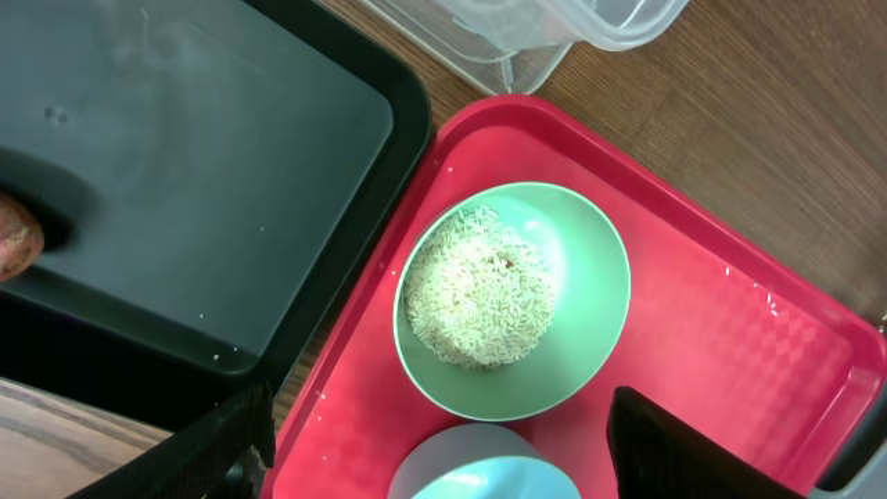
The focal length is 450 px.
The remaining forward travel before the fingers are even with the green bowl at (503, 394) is eleven centimetres.
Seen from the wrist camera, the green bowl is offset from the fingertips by three centimetres right.
